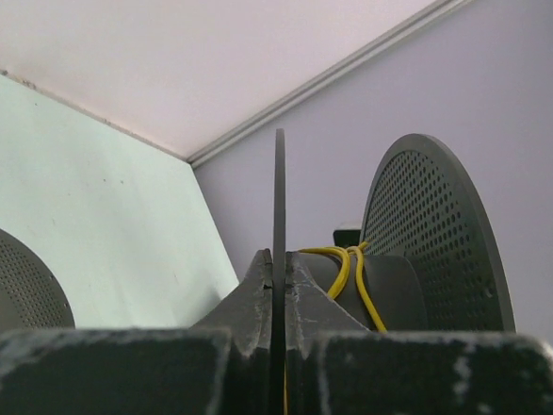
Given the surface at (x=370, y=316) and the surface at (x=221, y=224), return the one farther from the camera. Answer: The surface at (x=221, y=224)
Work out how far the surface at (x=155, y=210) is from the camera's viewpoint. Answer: 76.8 cm
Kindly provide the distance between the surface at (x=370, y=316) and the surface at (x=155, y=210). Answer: 65.4 cm
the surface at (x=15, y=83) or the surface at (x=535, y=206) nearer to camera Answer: The surface at (x=15, y=83)
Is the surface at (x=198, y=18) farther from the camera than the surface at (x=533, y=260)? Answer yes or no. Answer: No
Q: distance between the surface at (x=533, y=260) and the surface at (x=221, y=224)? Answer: 70.0 cm
